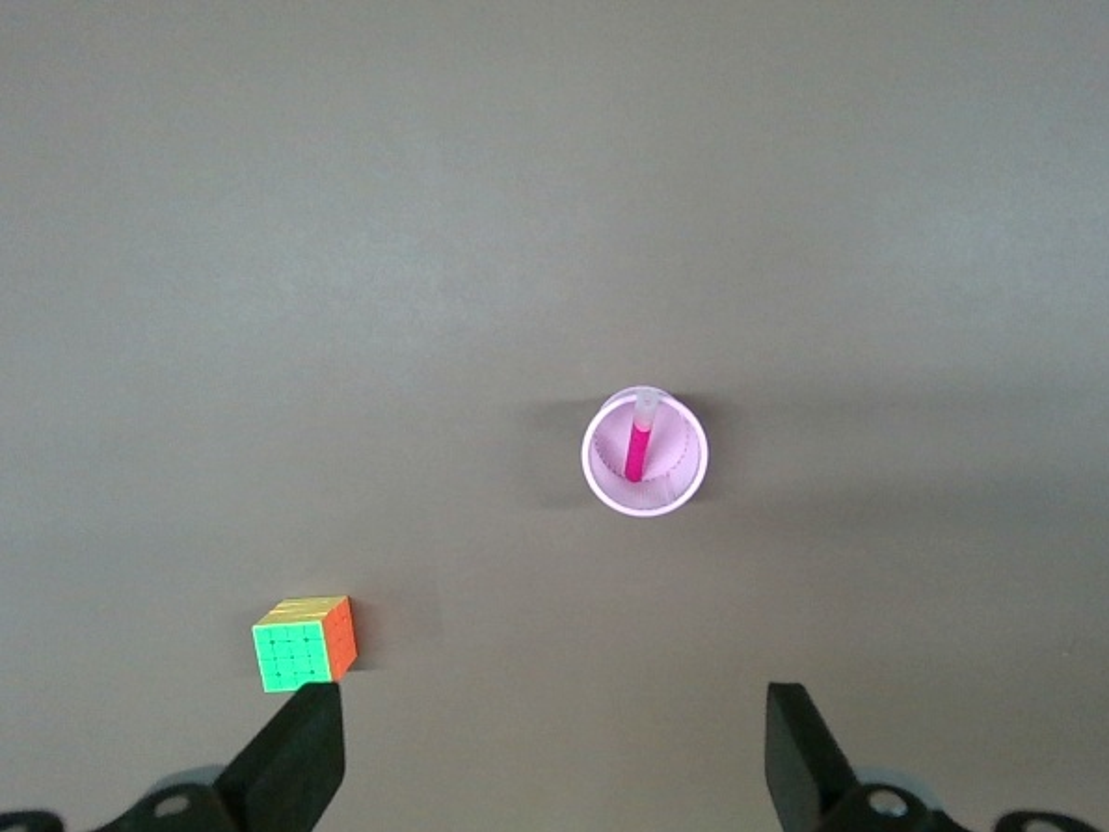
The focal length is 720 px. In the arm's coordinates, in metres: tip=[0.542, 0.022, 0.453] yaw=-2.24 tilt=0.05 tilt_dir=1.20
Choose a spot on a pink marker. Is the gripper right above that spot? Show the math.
Pink marker: at (637, 449)
Going straight down, the gripper lands at: (617, 474)
Gap right in the image ≈ 0.018 m
Gap up in the image ≈ 0.023 m
Image right, in the arm's axes = (cos(yaw), sin(yaw)) = (cos(-2.24), sin(-2.24)) = (-0.620, -0.784)
Image up, in the arm's axes = (-sin(yaw), cos(yaw)) = (0.784, -0.620)
Move = gap right × image right + gap up × image up = 0.018 × (-0.620, -0.784) + 0.023 × (0.784, -0.620) = (0.007, -0.028) m
New position = tip + move = (0.542, 0.022) + (0.007, -0.028) = (0.549, -0.006) m
Distance to move = √(0.007² + (-0.028)²) = 0.029 m
Lined up (within 0.02 m)? 0.029 ≥ 0.02, so no
